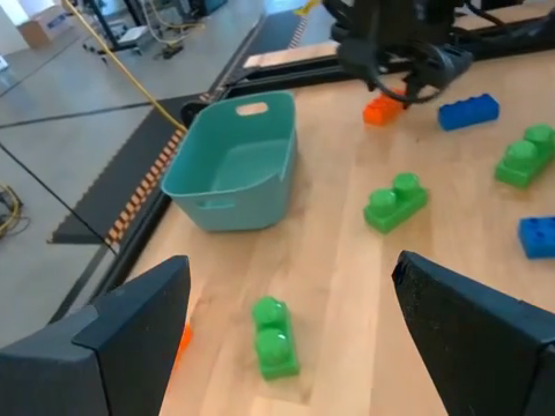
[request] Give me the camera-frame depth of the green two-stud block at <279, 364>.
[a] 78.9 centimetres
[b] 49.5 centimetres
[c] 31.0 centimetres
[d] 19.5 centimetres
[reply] c
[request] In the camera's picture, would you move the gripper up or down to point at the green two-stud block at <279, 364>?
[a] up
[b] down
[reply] b
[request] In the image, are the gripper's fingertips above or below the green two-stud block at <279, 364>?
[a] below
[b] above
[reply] b
